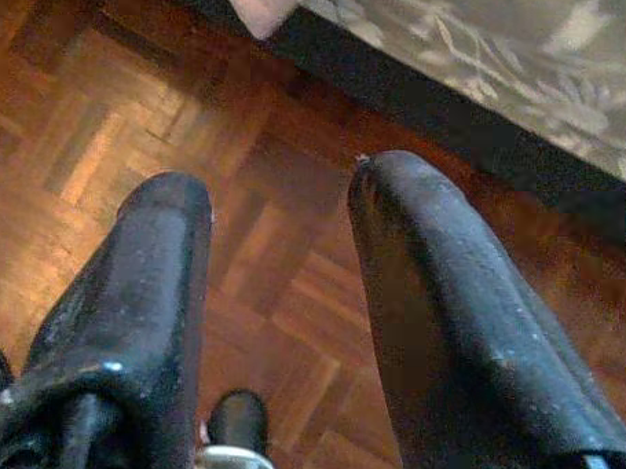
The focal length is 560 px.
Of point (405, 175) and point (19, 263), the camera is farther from point (19, 263).
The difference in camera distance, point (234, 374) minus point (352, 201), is twenty-two inches.
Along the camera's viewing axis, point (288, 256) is twenty-seven inches out.
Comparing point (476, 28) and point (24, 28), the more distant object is point (24, 28).
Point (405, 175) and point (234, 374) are twenty-five inches apart.
